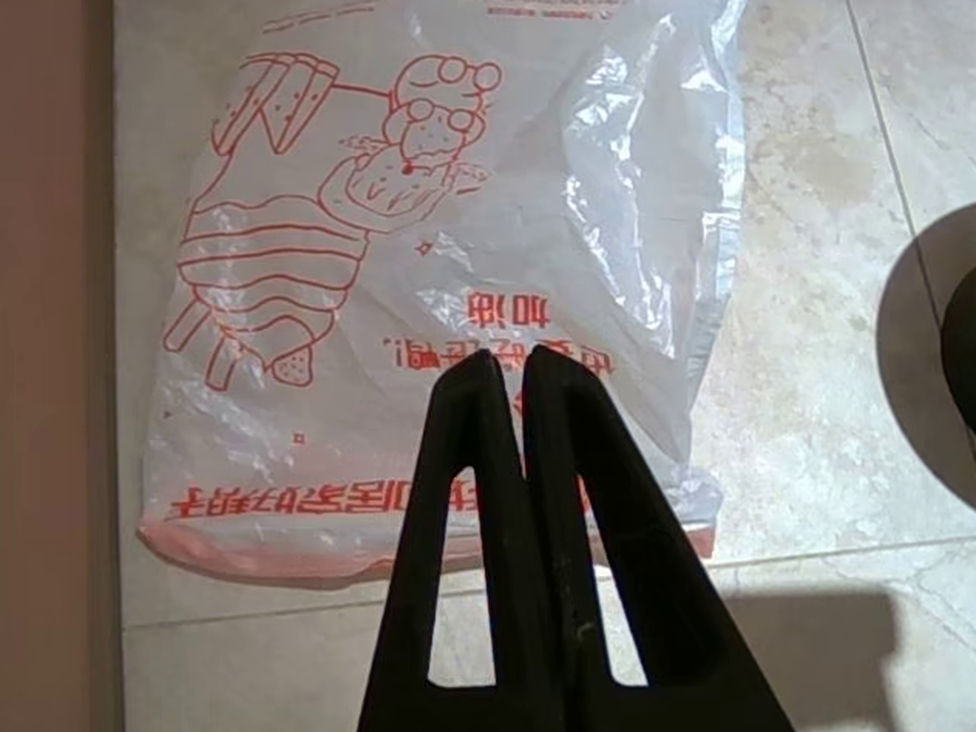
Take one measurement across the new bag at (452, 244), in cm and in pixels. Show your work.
Actual size ≈ 36.9 cm
Edges: (184, 223), (735, 268)
Size in pixels = √((735 − 184)² + (268 − 223)²) = 553 px
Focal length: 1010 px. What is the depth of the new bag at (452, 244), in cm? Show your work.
Depth = focal length × actual size / size in pixels = 1010 × 36.9 / 553 = 67.4 cm
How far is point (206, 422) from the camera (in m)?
0.710
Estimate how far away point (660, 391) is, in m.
0.607
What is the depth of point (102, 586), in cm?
68.8
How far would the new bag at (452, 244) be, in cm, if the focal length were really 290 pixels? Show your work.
Depth = focal length × actual size / size in pixels = 290 × 36.9 / 553 = 19.4 cm
